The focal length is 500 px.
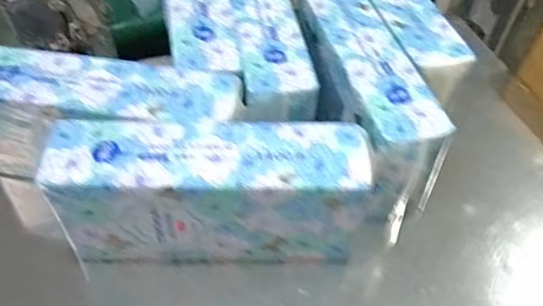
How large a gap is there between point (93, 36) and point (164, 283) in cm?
42.4

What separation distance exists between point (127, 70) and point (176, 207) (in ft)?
0.653

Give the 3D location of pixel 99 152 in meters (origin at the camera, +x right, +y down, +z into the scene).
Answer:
(-0.182, -0.001, 0.525)

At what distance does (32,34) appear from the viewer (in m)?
1.098

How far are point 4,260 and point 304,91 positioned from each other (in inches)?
17.35

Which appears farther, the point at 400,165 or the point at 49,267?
the point at 49,267

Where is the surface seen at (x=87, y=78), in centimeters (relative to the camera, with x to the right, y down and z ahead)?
(-22.1, -9.0, 59.5)

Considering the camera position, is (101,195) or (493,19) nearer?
(101,195)

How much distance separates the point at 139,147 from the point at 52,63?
187 millimetres

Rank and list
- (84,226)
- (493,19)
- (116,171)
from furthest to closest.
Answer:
1. (493,19)
2. (84,226)
3. (116,171)

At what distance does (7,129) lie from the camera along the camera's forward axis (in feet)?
2.187

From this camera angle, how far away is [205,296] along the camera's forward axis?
666 millimetres

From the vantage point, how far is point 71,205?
1.724 ft

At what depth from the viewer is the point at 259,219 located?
554 millimetres

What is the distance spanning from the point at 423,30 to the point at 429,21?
21mm

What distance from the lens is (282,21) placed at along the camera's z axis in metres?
0.695

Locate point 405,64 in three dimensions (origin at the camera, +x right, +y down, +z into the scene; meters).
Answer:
(0.170, -0.112, 0.633)

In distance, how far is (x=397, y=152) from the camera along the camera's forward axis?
0.560 metres

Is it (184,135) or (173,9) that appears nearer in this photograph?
(184,135)

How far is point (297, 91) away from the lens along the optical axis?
60.3cm

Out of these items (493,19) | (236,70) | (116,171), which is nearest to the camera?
(116,171)

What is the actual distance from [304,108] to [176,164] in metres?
0.188

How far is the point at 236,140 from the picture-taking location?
53.9 centimetres
